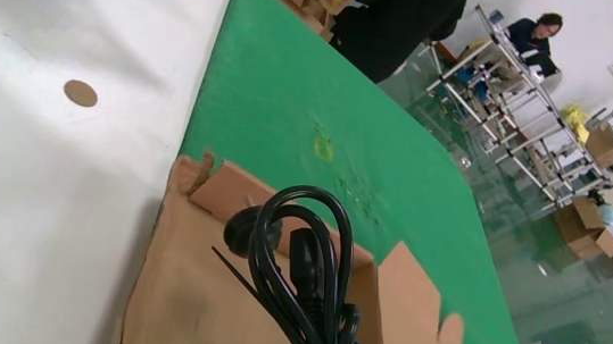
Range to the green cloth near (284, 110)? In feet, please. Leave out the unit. 1.8
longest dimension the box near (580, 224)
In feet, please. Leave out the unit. 1.9
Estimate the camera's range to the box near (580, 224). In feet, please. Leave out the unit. 15.4
